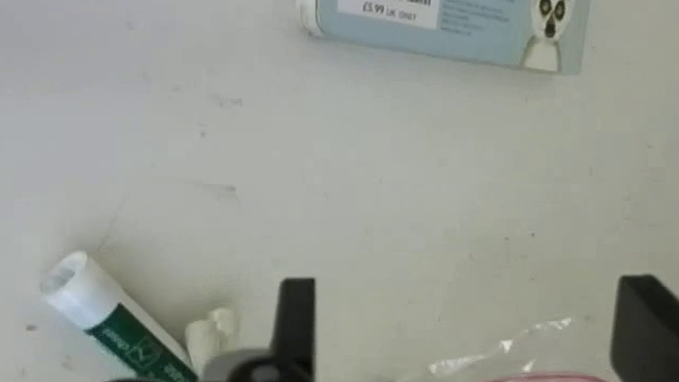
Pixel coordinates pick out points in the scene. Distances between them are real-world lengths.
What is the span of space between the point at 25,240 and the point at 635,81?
0.328 meters

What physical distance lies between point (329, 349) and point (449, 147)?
102 mm

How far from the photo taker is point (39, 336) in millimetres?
245

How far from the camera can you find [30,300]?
242 mm

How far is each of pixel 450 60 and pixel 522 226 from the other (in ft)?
0.319

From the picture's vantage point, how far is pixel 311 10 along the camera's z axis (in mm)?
278

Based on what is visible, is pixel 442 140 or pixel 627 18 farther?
pixel 627 18

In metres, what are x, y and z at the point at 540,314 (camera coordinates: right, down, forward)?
(0.104, 0.064, 0.408)

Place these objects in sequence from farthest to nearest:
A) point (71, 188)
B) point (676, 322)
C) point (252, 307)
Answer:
point (252, 307), point (71, 188), point (676, 322)

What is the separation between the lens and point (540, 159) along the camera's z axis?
0.387 meters

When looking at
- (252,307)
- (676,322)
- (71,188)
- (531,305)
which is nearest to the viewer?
(676,322)

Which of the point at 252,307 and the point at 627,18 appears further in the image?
the point at 627,18

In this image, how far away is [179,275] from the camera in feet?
0.894

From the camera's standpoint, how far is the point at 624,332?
16.4 cm

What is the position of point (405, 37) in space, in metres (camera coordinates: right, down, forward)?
(0.025, -0.058, 0.303)

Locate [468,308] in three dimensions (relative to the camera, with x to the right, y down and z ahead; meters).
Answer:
(0.061, 0.056, 0.372)

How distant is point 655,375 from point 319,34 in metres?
0.175

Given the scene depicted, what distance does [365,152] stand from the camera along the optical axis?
316mm

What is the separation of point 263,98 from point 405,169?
0.077 metres

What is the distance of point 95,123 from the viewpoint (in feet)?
0.806

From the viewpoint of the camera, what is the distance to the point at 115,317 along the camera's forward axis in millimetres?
245

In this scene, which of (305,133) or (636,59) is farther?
(636,59)

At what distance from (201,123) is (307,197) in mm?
55
